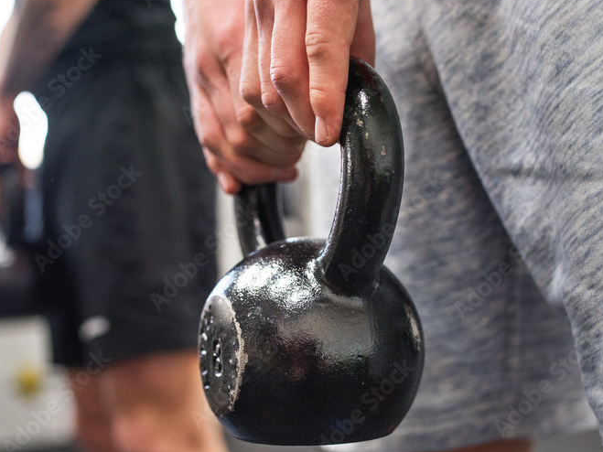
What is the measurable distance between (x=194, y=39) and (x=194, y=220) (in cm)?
47

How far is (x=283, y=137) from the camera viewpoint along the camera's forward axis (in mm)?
523

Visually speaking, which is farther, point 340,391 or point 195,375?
point 195,375

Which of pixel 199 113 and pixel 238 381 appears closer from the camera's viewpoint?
pixel 238 381

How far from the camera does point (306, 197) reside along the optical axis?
3019mm

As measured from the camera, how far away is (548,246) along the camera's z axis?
1.53ft

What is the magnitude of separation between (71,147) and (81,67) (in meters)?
0.13

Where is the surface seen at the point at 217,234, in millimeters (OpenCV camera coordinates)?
(-138, 14, 1114)

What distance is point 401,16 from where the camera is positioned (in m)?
0.60

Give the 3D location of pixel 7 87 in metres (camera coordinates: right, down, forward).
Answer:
(-0.49, -0.23, 1.15)

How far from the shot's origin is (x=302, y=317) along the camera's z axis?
0.42m

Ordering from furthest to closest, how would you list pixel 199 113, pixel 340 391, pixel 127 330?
pixel 127 330 > pixel 199 113 > pixel 340 391

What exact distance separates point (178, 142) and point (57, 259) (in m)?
0.28

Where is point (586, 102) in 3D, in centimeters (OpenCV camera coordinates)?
(17, -7, 40)

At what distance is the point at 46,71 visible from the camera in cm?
109

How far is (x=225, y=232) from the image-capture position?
9.75 feet

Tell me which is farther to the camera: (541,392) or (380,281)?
(541,392)

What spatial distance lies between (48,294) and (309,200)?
194cm

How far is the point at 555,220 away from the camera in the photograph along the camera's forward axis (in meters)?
0.44

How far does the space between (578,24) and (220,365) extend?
0.99 ft

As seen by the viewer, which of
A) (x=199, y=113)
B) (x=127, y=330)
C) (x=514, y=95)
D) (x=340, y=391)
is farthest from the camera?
(x=127, y=330)

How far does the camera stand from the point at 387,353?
1.41 ft

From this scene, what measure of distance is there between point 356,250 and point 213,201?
68cm
